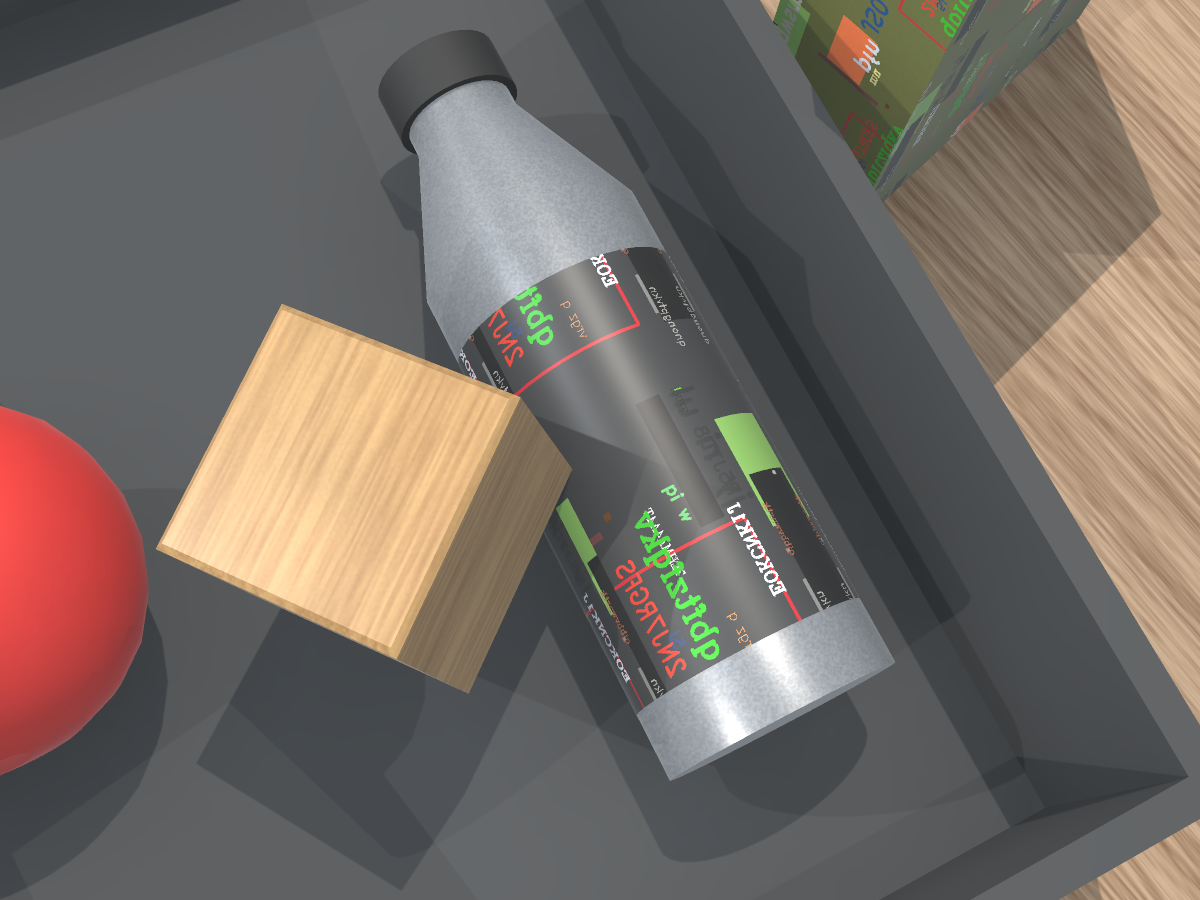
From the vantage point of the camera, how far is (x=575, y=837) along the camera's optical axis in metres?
0.328

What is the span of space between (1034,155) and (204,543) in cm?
24.5

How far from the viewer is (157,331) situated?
356 mm

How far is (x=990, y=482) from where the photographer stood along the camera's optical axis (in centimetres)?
29.3

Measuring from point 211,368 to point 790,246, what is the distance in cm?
13.9

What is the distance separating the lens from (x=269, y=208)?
36.9 cm

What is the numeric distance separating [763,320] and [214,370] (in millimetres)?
134

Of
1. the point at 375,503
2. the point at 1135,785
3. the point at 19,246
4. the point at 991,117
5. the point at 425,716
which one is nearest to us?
the point at 375,503

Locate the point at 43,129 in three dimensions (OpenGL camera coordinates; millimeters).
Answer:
(-138, 80, -370)

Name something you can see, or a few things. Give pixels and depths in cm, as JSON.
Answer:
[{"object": "cube", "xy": [372, 496], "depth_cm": 25.9}]

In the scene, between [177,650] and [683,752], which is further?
[177,650]

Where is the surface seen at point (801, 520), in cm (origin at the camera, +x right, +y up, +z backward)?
(4.1, -1.5, -30.7)

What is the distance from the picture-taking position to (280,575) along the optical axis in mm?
258

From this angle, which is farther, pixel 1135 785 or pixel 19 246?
pixel 19 246

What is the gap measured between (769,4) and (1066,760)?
0.694 feet

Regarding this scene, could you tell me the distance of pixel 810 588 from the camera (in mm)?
297

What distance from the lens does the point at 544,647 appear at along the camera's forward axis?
1.117ft

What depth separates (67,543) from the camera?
274mm
